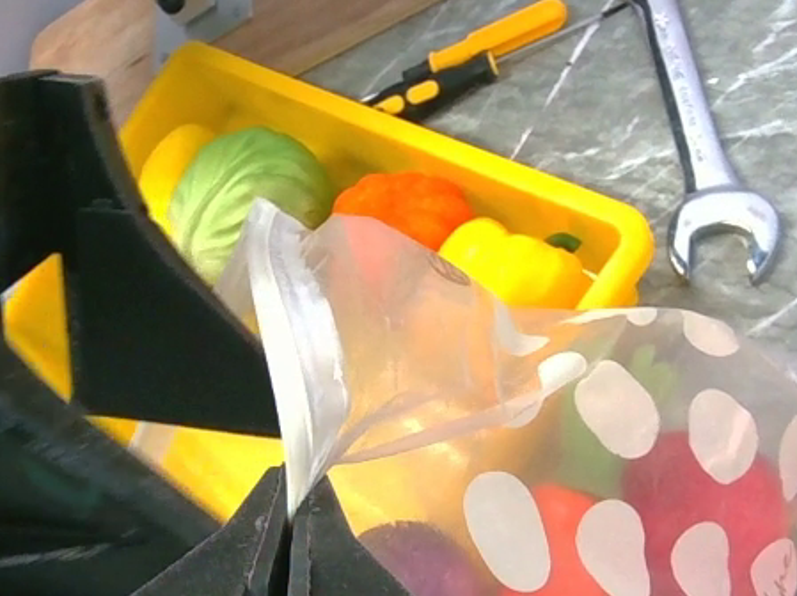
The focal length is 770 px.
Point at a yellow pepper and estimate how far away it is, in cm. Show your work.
Pixel: (512, 259)
Endpoints: (450, 237), (580, 298)
Size in pixels = sqrt((580 - 450)^2 + (298 - 237)^2) = 144 px
Actual size ≈ 6.5 cm
Distance from the camera = focal length * actual size / size in pixels = 770 * 6.5 / 144 = 34.8 cm
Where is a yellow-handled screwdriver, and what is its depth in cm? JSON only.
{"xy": [467, 54], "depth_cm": 45.2}
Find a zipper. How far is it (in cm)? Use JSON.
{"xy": [297, 337], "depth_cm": 13.8}
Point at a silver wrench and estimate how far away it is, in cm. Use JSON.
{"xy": [694, 126], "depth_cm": 37.5}
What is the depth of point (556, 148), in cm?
41.9
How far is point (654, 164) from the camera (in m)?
0.386
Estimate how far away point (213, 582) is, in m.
0.089
